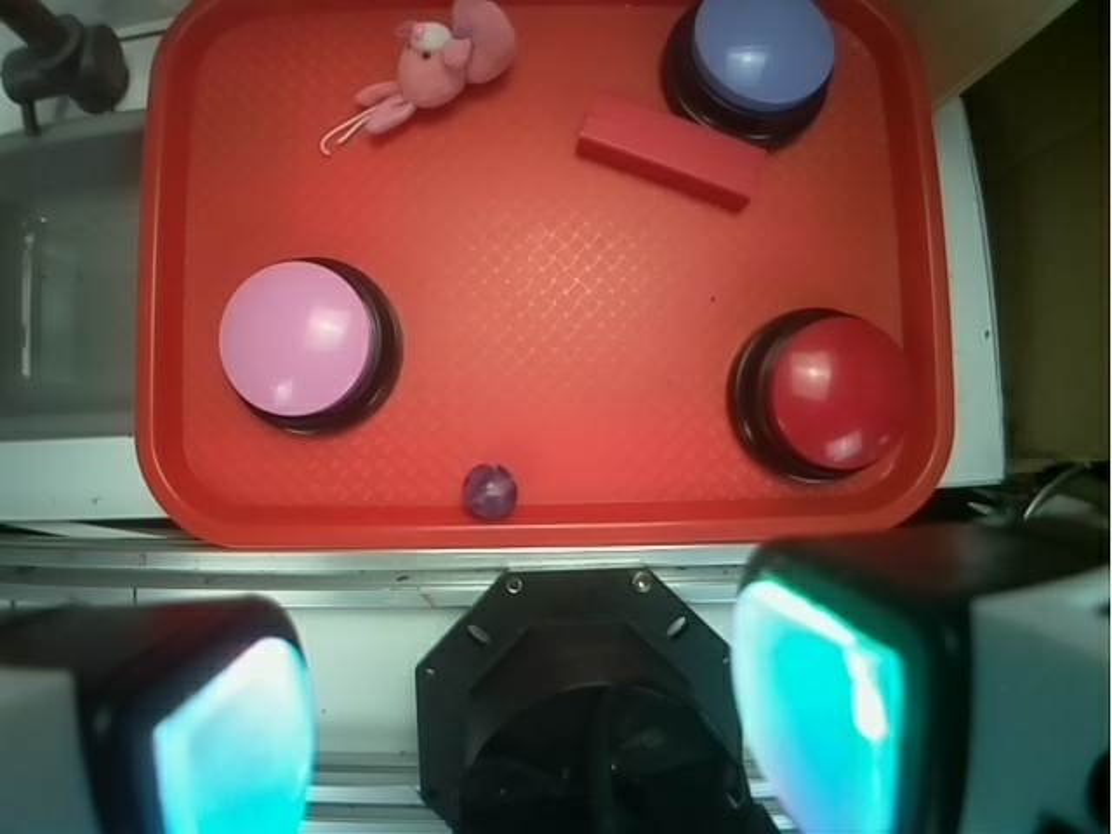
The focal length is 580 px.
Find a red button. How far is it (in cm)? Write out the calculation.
Pixel: (840, 386)
Endpoints: (840, 317), (840, 469)
Size in the image = 469 - 317 = 152 px
Real size ≈ 7.1 cm
Distance = focal length × real size / size in the image = 580 × 7.1 / 152 = 27.1 cm
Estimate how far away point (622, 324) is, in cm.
28.7
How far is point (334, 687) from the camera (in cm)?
27.8
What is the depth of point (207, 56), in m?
0.28
